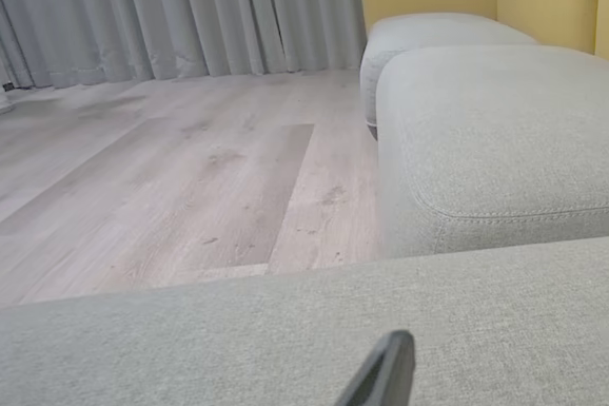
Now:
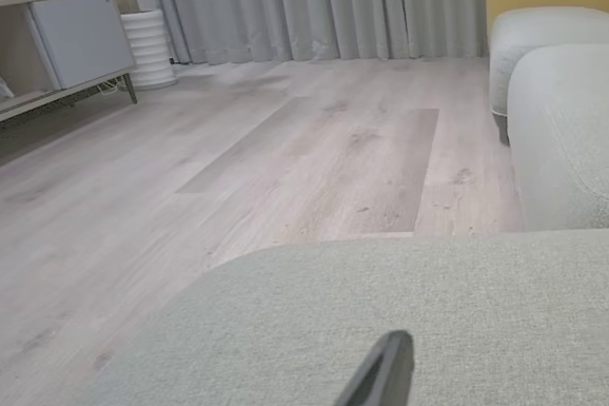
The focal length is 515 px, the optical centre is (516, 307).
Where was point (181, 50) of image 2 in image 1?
[21, 73]
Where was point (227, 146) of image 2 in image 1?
[57, 177]
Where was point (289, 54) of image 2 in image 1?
[149, 72]
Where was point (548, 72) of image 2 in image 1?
[408, 74]
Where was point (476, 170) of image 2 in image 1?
[350, 188]
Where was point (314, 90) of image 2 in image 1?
[174, 109]
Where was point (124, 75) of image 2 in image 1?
out of view
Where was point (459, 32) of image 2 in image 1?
[340, 44]
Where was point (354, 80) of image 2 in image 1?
[222, 98]
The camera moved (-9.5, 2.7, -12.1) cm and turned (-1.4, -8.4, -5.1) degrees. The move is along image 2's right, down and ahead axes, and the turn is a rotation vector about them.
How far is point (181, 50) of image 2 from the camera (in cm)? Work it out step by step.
Same point in image 1: (21, 73)
Lens distortion: too large to triangulate
Depth by eye ≈ 324.3 cm
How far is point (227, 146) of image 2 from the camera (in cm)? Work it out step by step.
Same point in image 1: (57, 177)
Lens distortion: too large to triangulate
Depth by eye ≈ 184.3 cm
